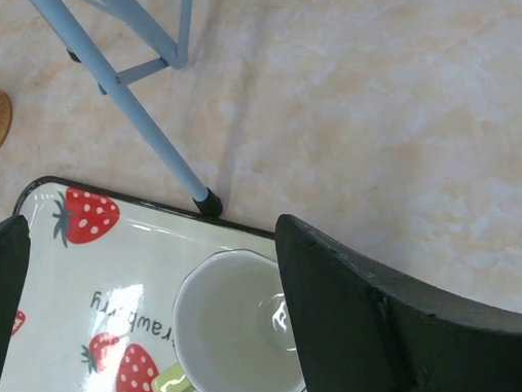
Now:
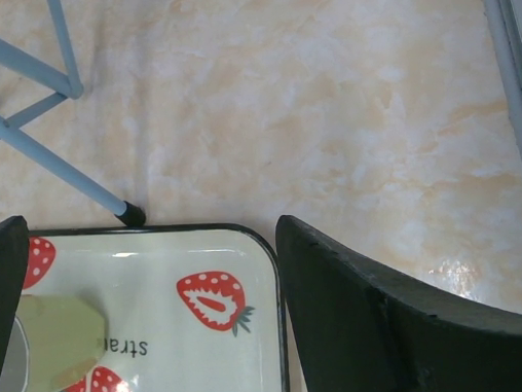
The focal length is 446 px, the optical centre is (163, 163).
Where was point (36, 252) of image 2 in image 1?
[99, 211]
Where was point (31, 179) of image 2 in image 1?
[108, 139]
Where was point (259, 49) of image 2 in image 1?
[393, 63]
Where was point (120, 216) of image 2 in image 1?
[199, 202]
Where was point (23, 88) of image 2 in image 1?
[120, 46]
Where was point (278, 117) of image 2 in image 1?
[398, 142]
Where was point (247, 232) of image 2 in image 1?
hidden
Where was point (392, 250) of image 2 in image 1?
hidden
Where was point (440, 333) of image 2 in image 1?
on the gripper
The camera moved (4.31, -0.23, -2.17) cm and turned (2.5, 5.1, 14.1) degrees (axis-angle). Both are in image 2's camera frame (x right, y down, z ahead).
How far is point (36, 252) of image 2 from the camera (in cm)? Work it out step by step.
In image 1: (99, 211)
Lens distortion: small
With the camera's turn undone = (99, 211) rotated by (-2.5, -5.1, -14.1) degrees = (74, 251)
Parallax in x = 74 - 36 = 38 px
Pixels from centre = 74 - 163 = -89 px
Depth = (focal length · move right - pixels from centre · move ahead) / parallax = (446 · 4.31 - (-89) · (-2.17)) / 38 = (1922.26 - 193.13) / 38 = 1729.13 / 38 = 45.5 cm
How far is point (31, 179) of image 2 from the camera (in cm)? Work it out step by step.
In image 1: (108, 139)
Lens distortion: small
With the camera's turn undone = (108, 139) rotated by (-2.5, -5.1, -14.1) degrees = (66, 177)
Parallax in x = 66 - 31 = 35 px
Pixels from centre = 66 - 163 = -97 px
Depth = (focal length · move right - pixels from centre · move ahead) / parallax = (446 · 4.31 - (-97) · (-2.17)) / 35 = (1922.26 - 210.49) / 35 = 1711.77 / 35 = 48.9 cm
